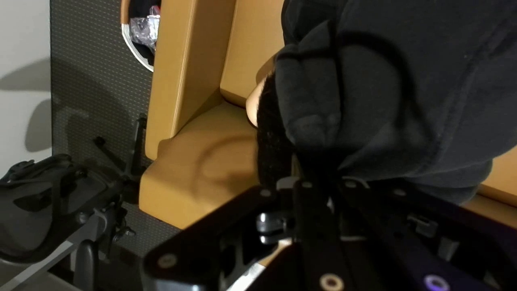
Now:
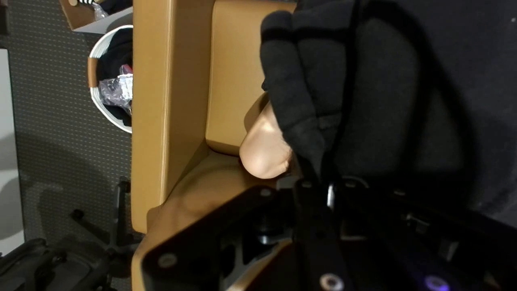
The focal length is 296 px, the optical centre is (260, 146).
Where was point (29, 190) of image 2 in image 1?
[59, 113]
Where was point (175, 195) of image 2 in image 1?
[184, 132]
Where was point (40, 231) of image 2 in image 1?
[66, 151]
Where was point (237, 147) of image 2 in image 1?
[245, 99]
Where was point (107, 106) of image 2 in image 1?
[135, 43]
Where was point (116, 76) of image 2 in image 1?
[146, 16]
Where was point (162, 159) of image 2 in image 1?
[177, 98]
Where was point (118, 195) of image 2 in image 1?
[137, 129]
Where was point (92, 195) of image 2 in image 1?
[114, 125]
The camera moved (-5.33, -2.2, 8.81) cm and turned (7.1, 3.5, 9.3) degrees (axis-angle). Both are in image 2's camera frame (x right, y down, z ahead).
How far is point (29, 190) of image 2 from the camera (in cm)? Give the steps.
In image 1: (59, 113)
Lens distortion: small
Without the rotation = (59, 113) rotated by (-7.1, -3.5, -9.3) degrees = (31, 185)
Disparity in y = 185 − 190 = -5 px, too small to triangulate
Depth by eye ≈ 175.8 cm
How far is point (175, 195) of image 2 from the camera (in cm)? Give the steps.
In image 1: (184, 132)
Lens distortion: small
Without the rotation = (184, 132) rotated by (-7.1, -3.5, -9.3) degrees = (166, 183)
Disparity in y = 183 − 195 = -12 px
Pixels from centre = 183 − 146 = 37 px
Depth = (focal length × move down − pixels from centre × move ahead) ÷ disparity = (296 × (-2.2) − 37 × 8.81) ÷ (-12) = (-651.2 − 325.97) ÷ (-12) = -977.17 ÷ (-12) = 81.4 cm
